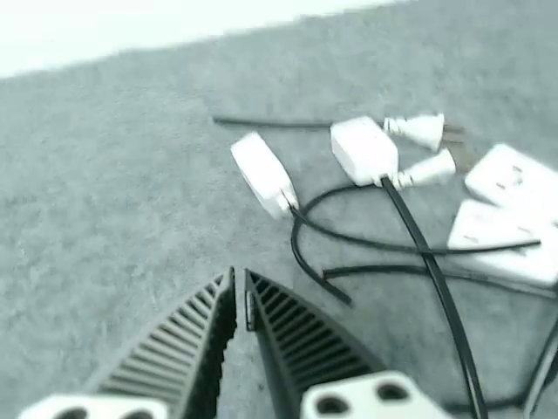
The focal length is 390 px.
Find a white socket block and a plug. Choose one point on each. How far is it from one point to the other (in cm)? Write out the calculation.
White socket block: pixel (483, 224), depth ≈ 21.3 cm
Plug: pixel (264, 174), depth ≈ 24.4 cm
Difference in the image plane ≈ 12.3 cm
Depth difference = 24.4 - 21.3 = 3.1 cm
Total distance = √(difference in the image plane² + depth difference²) = √(12.3² + 3.1²) = 12.7 cm
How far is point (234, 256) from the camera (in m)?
0.237
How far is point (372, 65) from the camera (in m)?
0.363
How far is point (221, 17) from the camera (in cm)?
41.3
